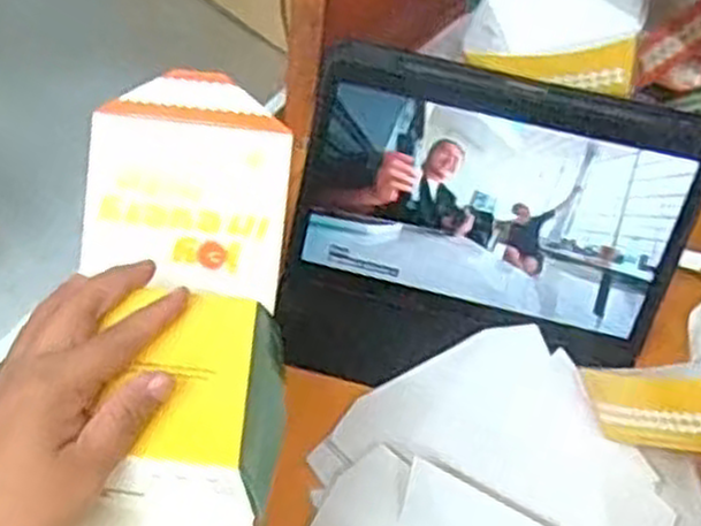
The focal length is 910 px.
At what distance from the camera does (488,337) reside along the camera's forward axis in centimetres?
65.4

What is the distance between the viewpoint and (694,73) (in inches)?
27.03

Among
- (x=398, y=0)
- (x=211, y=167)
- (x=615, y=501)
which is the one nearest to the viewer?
(x=211, y=167)

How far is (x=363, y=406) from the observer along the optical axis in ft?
2.040

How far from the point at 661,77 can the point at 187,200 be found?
14.78 inches

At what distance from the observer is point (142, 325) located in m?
0.430

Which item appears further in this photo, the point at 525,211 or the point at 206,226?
the point at 525,211

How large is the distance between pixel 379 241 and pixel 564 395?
0.539ft

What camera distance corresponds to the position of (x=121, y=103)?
485 mm

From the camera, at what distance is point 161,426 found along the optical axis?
419mm

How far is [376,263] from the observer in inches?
25.83

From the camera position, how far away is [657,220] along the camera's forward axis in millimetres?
619

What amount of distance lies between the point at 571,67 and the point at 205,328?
0.984 ft

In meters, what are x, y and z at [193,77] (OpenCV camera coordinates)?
(-0.086, -0.101, 0.491)

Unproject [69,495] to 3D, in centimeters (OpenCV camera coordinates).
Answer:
(-12.2, 10.1, 38.3)

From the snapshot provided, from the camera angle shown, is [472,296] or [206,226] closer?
[206,226]

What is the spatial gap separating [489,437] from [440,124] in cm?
21.2

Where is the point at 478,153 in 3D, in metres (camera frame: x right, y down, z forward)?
(0.083, -0.073, 0.613)

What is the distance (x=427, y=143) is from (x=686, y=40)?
202 mm

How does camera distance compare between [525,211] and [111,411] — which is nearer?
[111,411]

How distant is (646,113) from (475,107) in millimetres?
107

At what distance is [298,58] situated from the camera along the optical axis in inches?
25.93

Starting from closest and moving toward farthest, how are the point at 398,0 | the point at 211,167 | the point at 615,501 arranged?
the point at 211,167 → the point at 615,501 → the point at 398,0
